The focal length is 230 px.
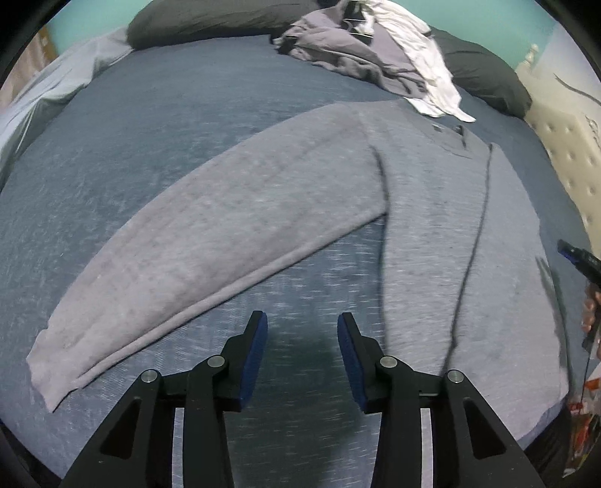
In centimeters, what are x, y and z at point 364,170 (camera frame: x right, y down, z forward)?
(7.6, -10.4, 26.4)

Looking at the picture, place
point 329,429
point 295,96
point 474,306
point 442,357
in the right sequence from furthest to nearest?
point 295,96, point 474,306, point 442,357, point 329,429

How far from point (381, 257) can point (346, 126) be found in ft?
0.64

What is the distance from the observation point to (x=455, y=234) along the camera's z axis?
25.1 centimetres

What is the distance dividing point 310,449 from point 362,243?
0.20 meters

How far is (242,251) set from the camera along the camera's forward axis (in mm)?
204

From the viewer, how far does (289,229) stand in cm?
22.2

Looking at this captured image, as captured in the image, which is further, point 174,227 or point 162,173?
point 162,173

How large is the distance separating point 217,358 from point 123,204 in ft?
0.78

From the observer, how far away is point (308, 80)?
0.38 metres

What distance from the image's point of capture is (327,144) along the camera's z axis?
272mm

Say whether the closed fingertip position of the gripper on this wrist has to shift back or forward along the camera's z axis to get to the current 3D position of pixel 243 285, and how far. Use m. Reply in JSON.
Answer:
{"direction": "forward", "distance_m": 0.062}

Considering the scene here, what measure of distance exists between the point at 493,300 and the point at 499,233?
0.12 meters

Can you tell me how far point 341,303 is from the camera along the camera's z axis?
204 millimetres

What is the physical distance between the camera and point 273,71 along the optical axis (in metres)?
0.38

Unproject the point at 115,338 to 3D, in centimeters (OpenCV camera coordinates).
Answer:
(-16.6, 7.4, 14.6)

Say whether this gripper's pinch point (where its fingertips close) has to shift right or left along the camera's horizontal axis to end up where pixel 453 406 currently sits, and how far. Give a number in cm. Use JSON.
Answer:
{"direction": "right", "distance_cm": 4.7}

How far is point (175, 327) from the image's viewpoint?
0.17 metres

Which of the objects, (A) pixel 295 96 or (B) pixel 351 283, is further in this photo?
(A) pixel 295 96

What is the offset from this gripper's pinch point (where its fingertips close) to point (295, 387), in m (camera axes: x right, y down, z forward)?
(-0.005, 0.073, 0.037)

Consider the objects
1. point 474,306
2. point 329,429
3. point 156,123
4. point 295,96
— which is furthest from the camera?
point 295,96

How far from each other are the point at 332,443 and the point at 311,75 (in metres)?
0.60

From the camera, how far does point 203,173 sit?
0.23 meters

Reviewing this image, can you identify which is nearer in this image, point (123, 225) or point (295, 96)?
point (123, 225)

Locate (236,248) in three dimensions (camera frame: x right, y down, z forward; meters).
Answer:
(-0.059, -0.006, 0.203)

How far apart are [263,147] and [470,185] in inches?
13.30

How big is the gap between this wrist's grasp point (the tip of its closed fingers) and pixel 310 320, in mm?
66
